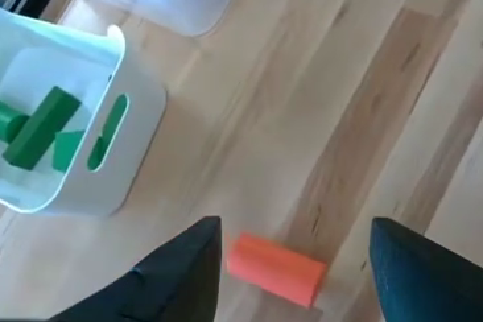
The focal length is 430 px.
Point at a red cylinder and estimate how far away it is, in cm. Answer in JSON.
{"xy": [276, 269], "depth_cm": 27.6}
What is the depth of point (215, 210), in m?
0.33
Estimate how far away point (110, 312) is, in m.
0.06
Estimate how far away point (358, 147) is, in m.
0.31
